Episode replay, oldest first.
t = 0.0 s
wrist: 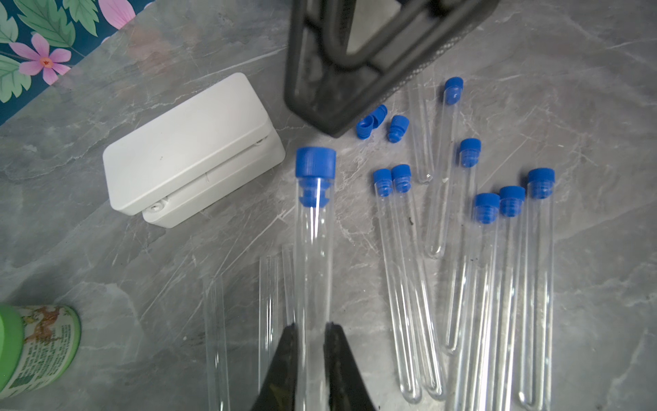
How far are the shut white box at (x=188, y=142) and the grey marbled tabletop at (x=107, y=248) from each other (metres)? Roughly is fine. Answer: 0.15 m.
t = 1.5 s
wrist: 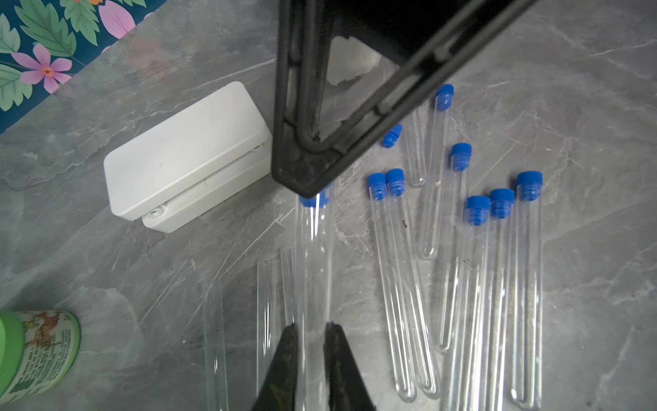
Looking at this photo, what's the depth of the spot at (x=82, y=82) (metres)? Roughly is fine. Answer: 0.34 m.
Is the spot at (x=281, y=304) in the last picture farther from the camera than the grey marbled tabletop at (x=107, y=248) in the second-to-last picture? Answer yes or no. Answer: No.
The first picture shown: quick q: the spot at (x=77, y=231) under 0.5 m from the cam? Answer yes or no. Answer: Yes.
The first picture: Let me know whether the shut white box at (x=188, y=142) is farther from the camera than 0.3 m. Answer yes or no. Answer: No.
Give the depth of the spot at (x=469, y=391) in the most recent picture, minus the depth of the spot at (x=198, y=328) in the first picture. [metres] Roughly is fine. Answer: -0.04 m.
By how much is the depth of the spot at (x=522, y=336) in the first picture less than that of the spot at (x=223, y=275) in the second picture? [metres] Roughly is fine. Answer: 0.05 m.
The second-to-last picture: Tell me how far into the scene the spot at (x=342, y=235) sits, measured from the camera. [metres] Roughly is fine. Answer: 0.20 m.
